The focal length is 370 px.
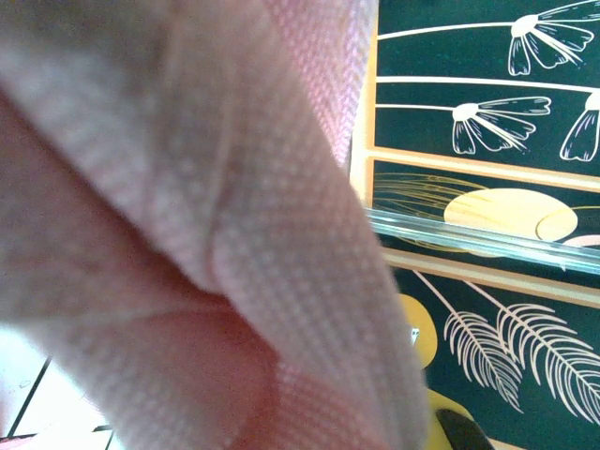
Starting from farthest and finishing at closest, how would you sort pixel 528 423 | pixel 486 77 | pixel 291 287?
pixel 528 423 > pixel 486 77 > pixel 291 287

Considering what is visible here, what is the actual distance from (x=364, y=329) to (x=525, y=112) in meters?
0.581

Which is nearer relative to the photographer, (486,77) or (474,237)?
(486,77)

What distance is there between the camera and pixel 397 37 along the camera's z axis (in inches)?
18.64

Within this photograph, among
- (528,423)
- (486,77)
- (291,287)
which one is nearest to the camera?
(291,287)

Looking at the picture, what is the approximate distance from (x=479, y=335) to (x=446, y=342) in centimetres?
7.3

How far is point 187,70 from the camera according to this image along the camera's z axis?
0.201 feet

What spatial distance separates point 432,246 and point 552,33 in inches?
21.69

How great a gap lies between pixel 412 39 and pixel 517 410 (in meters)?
0.727

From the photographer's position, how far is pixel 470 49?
1.509 ft

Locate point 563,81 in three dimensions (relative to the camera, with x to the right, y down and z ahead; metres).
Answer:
(0.336, -0.185, 0.464)

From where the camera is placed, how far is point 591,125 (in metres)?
0.512

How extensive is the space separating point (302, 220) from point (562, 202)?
787 millimetres

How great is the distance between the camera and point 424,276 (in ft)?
2.863

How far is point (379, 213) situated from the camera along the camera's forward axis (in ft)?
2.997

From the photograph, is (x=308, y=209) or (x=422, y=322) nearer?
(x=308, y=209)

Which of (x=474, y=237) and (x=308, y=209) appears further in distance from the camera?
(x=474, y=237)

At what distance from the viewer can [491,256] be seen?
33.97 inches

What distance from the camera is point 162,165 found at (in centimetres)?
6.1

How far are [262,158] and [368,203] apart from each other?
0.850 meters

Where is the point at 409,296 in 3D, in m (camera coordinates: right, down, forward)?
(0.257, 0.161, 0.857)

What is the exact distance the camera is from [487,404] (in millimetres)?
749

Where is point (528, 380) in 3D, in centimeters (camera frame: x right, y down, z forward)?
(47.4, 31.5, 75.6)
